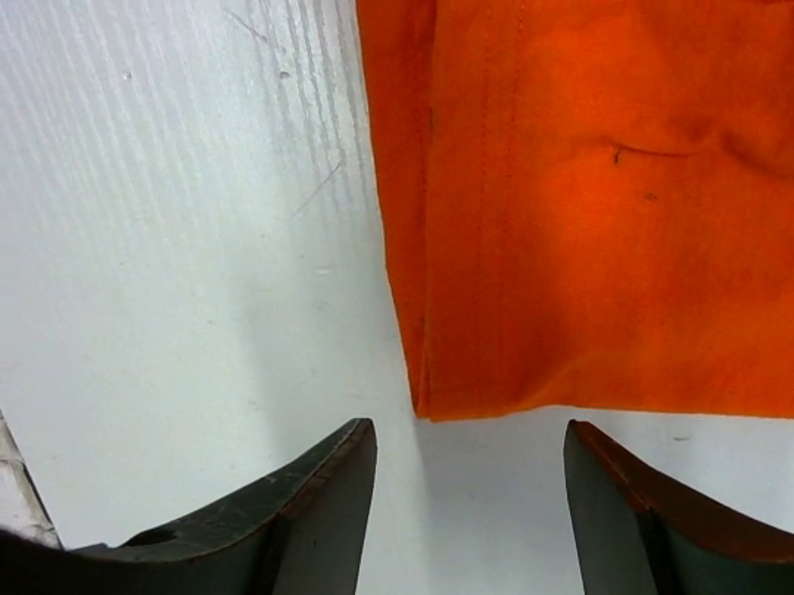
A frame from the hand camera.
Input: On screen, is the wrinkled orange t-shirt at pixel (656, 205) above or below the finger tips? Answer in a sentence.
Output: The wrinkled orange t-shirt at pixel (656, 205) appears above the finger tips in the picture.
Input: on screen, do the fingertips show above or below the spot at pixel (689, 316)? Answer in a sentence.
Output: In the image, the fingertips are below the spot at pixel (689, 316).
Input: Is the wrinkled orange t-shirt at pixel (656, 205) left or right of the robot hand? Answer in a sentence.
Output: The wrinkled orange t-shirt is positioned to the gripper's right.
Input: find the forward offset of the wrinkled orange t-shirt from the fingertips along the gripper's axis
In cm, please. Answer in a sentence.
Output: Depth-wise, along the approach, the wrinkled orange t-shirt lies in front of the fingers by 4.5 cm.
